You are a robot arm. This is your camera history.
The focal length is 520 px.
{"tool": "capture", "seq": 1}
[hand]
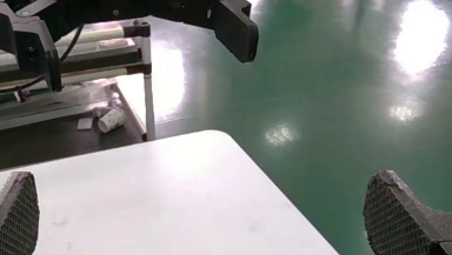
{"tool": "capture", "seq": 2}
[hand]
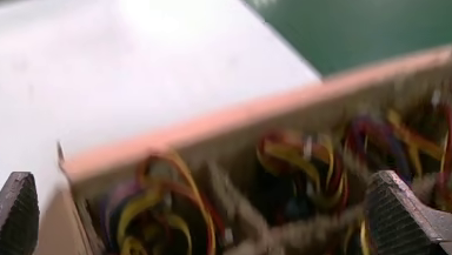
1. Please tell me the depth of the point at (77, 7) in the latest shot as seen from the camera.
Somewhere near 3.2 ft.
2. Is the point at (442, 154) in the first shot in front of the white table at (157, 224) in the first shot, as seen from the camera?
Nope
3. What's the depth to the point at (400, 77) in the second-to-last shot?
Maybe 10.0 ft.
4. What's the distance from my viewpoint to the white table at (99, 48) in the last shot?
Around 2.9 ft.
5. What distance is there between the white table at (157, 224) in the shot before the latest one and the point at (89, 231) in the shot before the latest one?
About 0.4 ft, straight-line.
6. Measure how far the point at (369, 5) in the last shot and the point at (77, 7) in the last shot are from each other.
Roughly 5.0 ft.
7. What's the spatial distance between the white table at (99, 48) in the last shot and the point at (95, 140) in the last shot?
Close to 0.7 ft.
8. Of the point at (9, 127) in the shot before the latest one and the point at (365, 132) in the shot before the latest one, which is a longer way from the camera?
The point at (365, 132) in the shot before the latest one is further.
